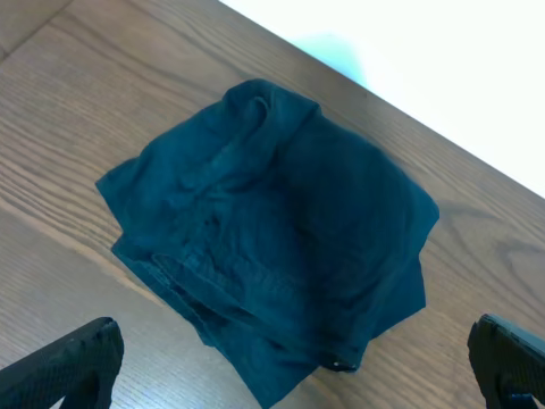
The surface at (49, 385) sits seventy millimetres from the camera.
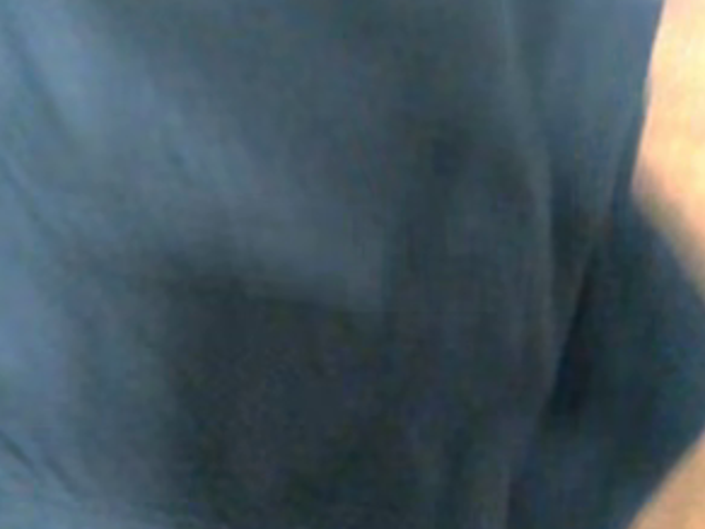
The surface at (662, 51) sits two hundred forty-seven millimetres from the camera.
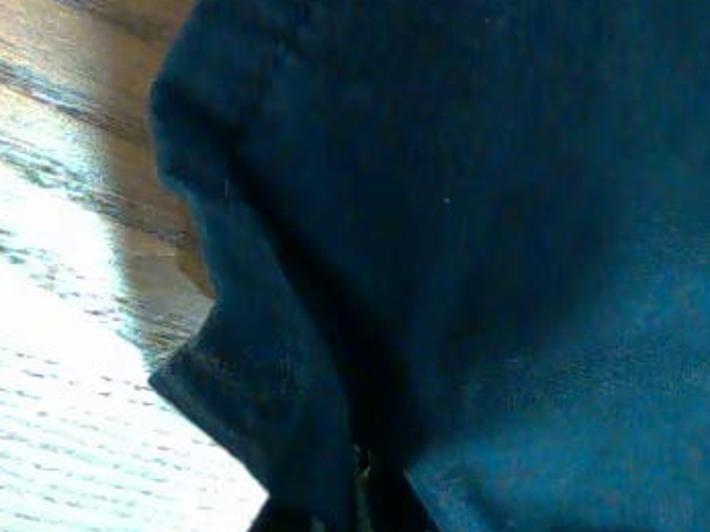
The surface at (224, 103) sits eighty-three millimetres from the camera.
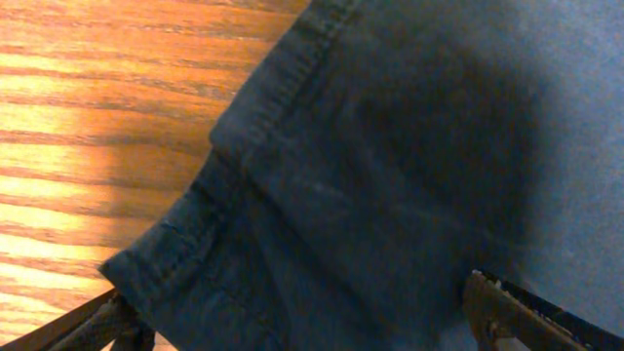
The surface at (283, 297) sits ninety-nine millimetres from the camera.
